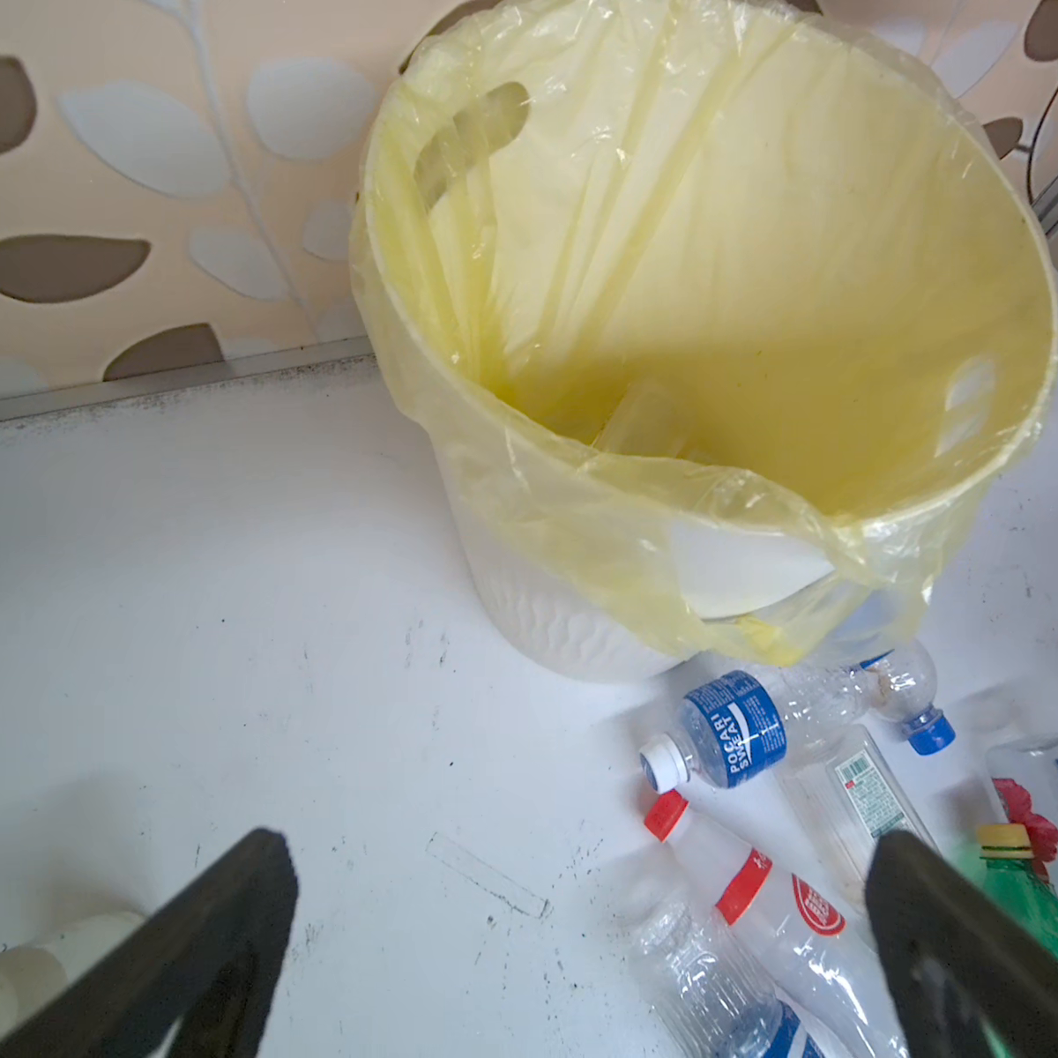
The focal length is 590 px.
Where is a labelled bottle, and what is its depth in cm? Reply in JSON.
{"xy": [816, 957], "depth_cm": 33.7}
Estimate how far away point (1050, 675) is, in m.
0.48
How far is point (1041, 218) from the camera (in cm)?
71.8
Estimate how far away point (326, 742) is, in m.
0.40
